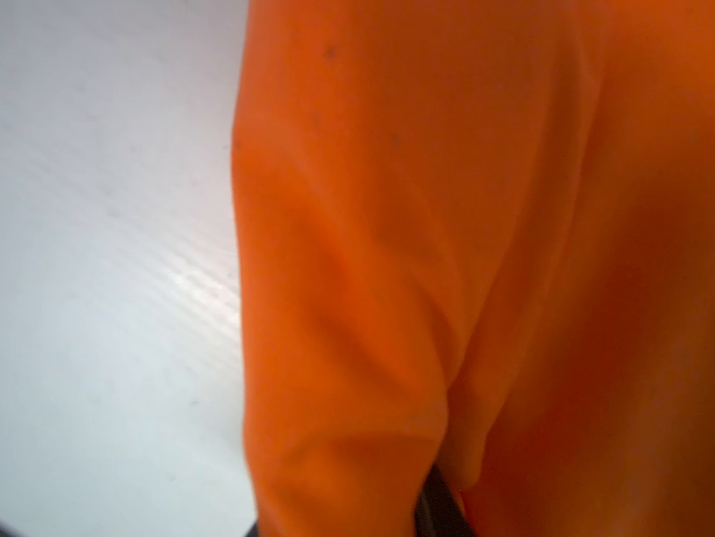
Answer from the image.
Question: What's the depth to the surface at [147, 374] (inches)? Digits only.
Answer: 4.1

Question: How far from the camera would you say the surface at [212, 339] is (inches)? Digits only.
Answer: 4.0

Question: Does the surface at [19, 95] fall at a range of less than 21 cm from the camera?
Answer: Yes

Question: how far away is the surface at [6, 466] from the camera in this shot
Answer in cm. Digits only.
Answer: 10.8

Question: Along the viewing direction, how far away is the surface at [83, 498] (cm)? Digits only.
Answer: 11.0

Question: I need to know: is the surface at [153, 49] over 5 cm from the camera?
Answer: Yes

